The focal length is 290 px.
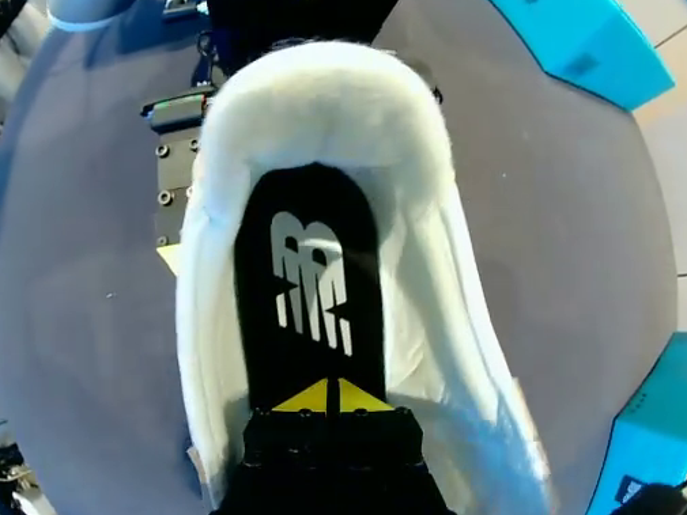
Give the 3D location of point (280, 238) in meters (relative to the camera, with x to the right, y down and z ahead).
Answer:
(-0.024, -0.007, 0.108)

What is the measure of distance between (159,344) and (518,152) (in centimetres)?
28.0

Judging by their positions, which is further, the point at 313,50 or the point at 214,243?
the point at 214,243

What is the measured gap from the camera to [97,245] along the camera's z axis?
132 millimetres

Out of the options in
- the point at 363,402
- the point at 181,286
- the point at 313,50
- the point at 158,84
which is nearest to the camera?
the point at 313,50

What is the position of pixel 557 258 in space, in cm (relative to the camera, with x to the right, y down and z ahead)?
(16.7, -0.2, 17.8)

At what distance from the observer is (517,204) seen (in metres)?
0.177

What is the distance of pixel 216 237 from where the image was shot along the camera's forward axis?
2.46 inches

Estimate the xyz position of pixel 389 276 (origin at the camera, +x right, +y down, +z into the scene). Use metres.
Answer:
(0.018, 0.007, 0.108)

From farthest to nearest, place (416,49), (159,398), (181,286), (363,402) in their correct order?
(416,49) → (159,398) → (363,402) → (181,286)

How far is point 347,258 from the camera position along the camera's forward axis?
0.374ft

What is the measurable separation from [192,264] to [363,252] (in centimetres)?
7.0

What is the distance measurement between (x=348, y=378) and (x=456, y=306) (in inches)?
2.26

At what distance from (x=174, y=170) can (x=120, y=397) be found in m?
0.145

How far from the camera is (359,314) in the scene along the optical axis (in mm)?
113

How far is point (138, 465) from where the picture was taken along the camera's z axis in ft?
0.380

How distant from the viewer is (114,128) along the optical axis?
14.2 centimetres

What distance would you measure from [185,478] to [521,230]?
0.284 meters

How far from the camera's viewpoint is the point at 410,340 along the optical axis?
0.328 ft

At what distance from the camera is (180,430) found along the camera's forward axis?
12.7 cm

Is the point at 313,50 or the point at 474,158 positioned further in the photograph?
the point at 474,158

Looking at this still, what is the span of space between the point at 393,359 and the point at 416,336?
16mm

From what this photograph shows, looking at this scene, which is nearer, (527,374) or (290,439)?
(290,439)
